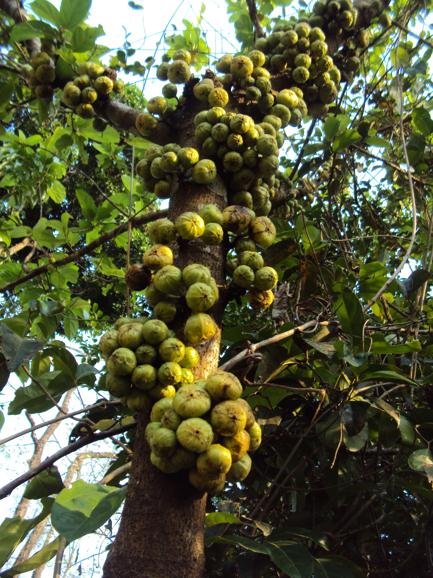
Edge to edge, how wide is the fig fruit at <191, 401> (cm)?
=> 3.6 centimetres
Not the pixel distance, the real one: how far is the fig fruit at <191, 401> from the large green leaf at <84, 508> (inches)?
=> 7.7 inches
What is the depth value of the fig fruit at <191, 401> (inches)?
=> 18.7 inches
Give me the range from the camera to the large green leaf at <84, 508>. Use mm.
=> 545 millimetres
